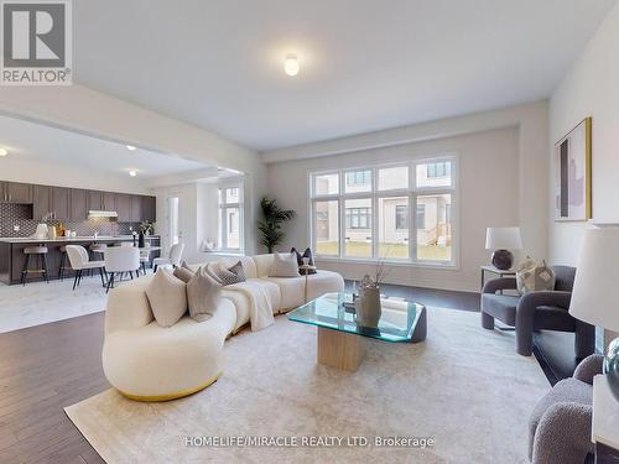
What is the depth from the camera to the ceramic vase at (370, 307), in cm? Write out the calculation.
Opposite edges: (367, 286), (369, 328)
True size across the line of sight ≈ 36.1 cm
Size in the image = √((369 - 367)² + (328 - 286)²) = 42 px
Focal length ≈ 270 px
Distance = focal length × true size / size in the image = 270 × 36.1 / 42 = 232.1 cm
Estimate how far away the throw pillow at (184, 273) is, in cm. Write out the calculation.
Opposite edges: (174, 267), (191, 278)
True size across the line of sight ≈ 19.1 cm
Size in the image = √((191 - 174)² + (278 - 267)²) = 20 px
Distance = focal length × true size / size in the image = 270 × 19.1 / 20 = 257.9 cm
